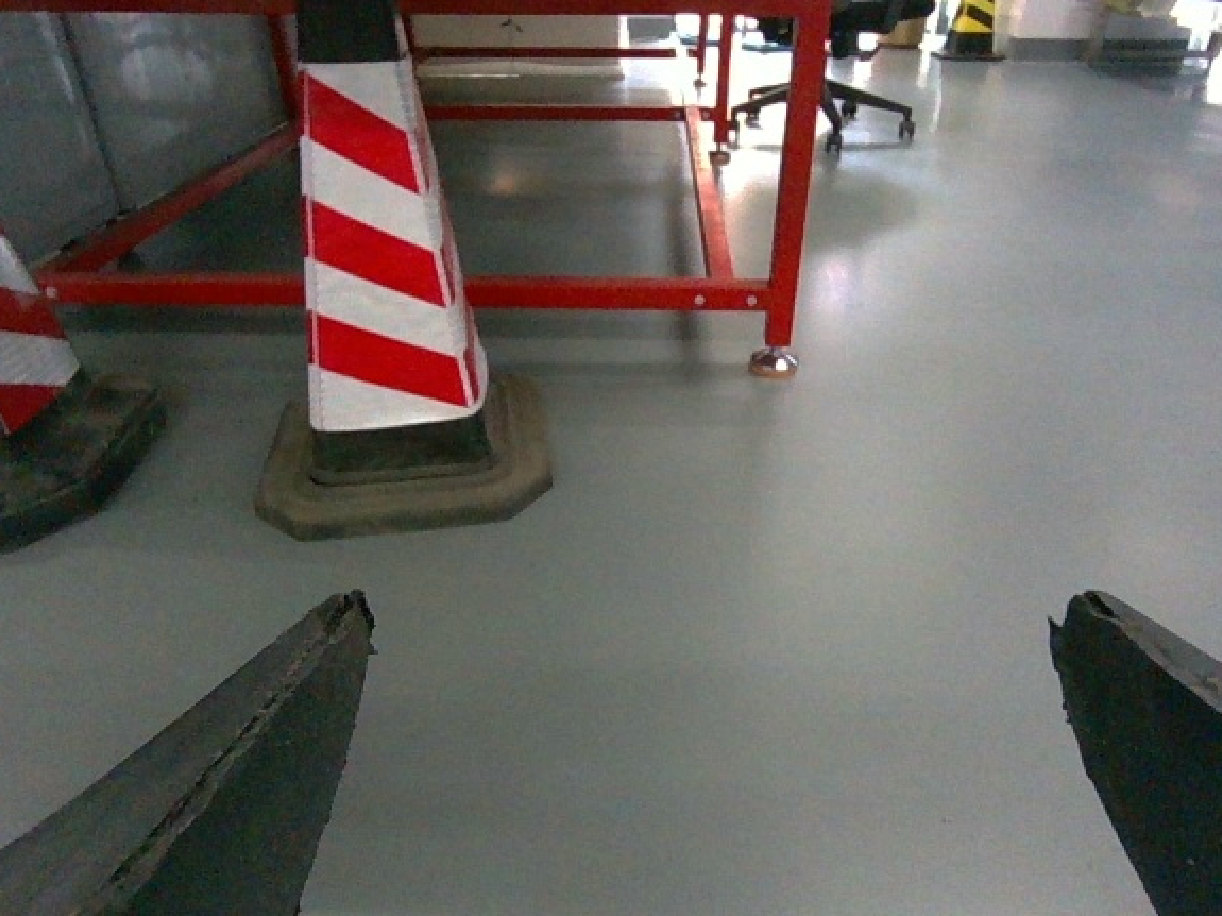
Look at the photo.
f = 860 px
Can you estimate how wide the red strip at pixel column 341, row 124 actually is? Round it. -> 6 cm
